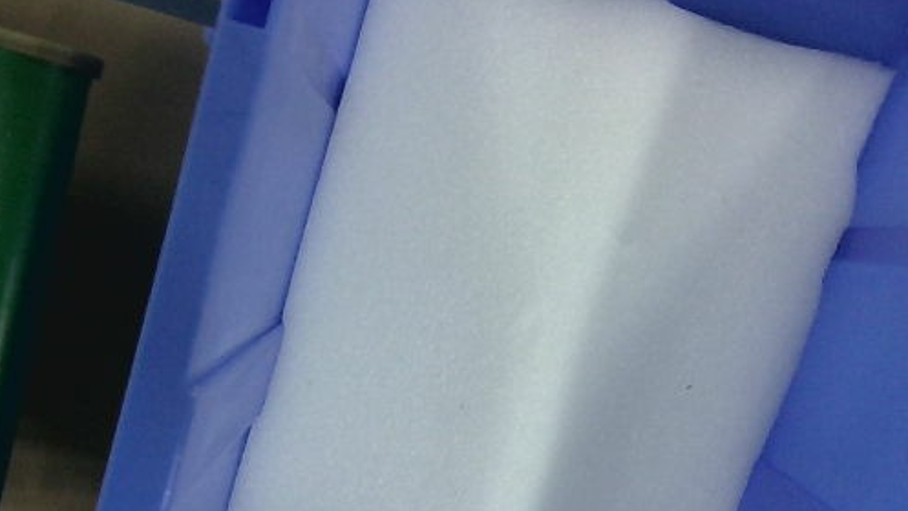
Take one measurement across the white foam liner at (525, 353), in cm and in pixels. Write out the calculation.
Physical span ≈ 17.0 cm
Opposite edges: (293, 284), (768, 426)
Span in the image = sqrt((768 - 293)^2 + (426 - 284)^2) = 496 px
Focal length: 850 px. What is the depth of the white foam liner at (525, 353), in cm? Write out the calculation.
Depth = focal length * physical span / span in the image = 850 * 17.0 / 496 = 29.1 cm
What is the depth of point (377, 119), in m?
0.278
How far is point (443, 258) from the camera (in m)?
0.286
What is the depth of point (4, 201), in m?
0.241
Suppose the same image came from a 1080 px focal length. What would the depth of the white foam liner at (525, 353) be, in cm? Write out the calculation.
Depth = focal length * physical span / span in the image = 1080 * 17.0 / 496 = 37.0 cm
